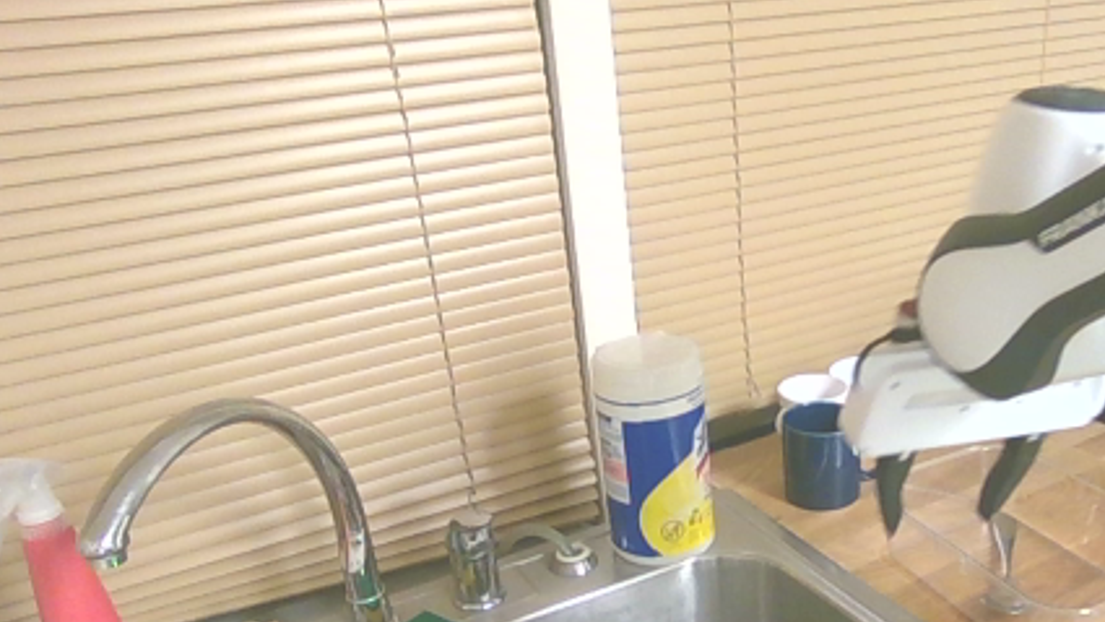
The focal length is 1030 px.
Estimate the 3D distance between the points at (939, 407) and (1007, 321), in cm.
20.0
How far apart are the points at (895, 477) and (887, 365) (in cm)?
10.7
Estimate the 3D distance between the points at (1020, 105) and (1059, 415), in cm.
24.6
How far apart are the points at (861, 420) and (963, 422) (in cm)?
8.0
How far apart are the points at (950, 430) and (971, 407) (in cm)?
2.2
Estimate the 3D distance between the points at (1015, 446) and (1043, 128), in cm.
26.6
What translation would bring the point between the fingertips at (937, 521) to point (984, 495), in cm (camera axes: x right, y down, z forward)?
3.8, -2.0, 0.5
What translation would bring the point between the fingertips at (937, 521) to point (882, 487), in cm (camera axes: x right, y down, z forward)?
-5.0, -2.9, -3.5
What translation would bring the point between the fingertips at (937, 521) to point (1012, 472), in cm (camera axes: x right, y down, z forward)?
5.0, -4.1, -3.0
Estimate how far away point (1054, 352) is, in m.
0.507
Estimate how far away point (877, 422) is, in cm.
70.2
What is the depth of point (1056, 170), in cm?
58.9
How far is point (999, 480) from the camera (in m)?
0.794
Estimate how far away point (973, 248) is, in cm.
53.0
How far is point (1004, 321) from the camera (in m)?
0.515
